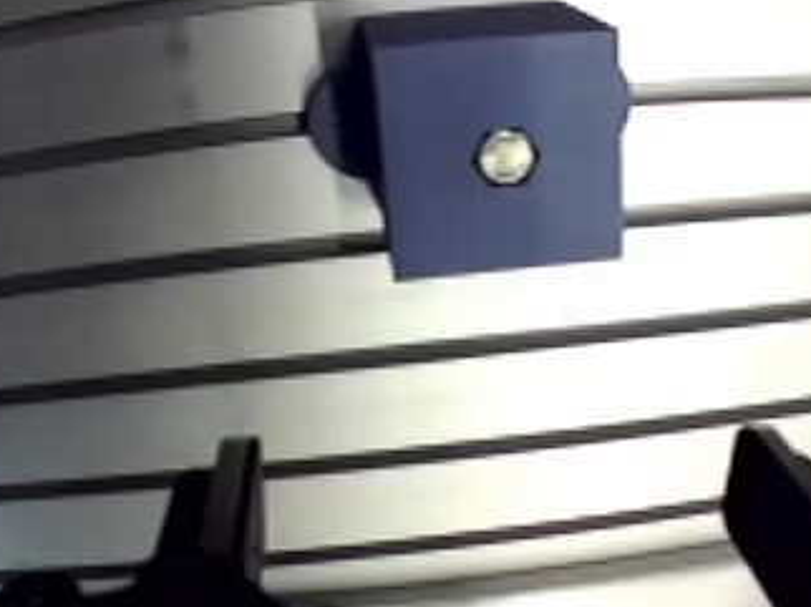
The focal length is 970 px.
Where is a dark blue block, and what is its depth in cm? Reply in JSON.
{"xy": [510, 66], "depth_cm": 27.0}
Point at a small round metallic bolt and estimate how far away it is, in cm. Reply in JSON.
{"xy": [510, 154], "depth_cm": 28.2}
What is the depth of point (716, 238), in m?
0.371
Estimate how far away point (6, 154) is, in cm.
35.6
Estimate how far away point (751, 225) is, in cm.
36.9
